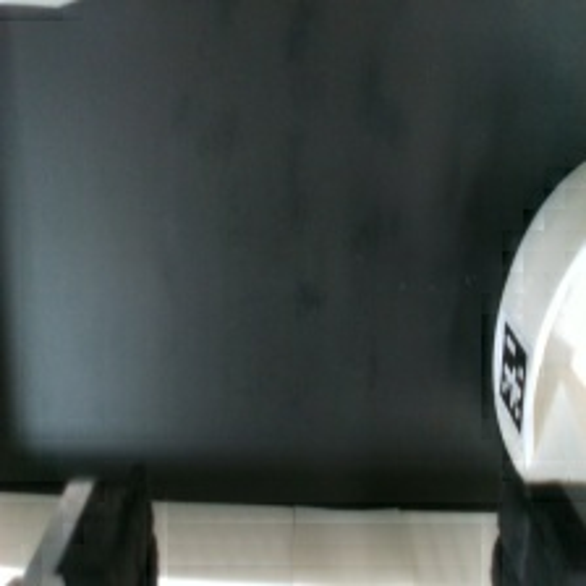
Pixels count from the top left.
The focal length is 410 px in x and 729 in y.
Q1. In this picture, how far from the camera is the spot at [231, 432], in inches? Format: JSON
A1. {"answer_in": 7.7}

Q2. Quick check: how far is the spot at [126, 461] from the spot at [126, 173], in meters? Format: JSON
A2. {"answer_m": 0.079}

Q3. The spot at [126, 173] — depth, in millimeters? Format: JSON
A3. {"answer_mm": 175}

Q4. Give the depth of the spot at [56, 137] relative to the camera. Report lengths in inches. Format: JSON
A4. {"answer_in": 6.8}

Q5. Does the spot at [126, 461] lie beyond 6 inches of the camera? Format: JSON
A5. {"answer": true}

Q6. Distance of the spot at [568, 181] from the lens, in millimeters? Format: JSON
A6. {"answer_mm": 170}

